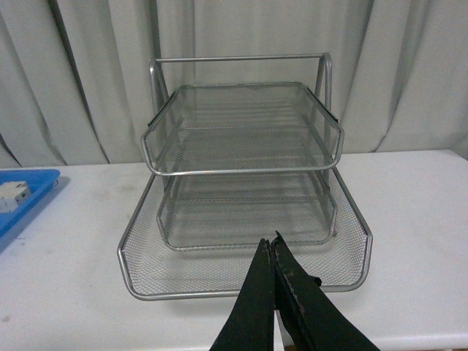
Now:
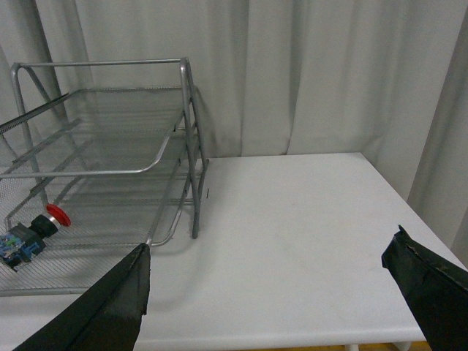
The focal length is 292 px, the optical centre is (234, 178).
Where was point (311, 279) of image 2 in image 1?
hidden
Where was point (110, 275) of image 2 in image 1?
on the gripper
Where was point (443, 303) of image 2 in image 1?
on the gripper
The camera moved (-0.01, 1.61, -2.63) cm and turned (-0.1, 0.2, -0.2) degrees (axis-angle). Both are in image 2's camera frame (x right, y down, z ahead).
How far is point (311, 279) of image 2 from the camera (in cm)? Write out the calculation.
Same point in image 1: hidden, so can't triangulate
Estimated depth: about 41.9 cm
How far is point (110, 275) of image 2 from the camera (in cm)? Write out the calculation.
Same point in image 1: it moves with the camera, so can't triangulate
Estimated depth: about 8.2 cm
